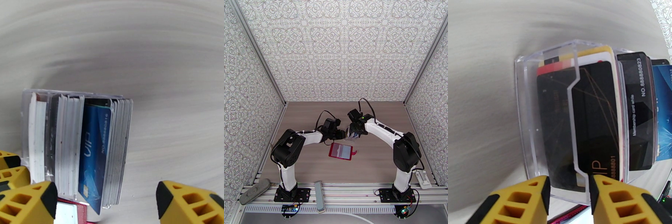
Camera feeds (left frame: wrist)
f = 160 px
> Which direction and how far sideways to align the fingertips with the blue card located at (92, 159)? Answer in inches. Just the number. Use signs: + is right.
-0.6
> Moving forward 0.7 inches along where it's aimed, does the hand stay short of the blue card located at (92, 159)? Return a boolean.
True
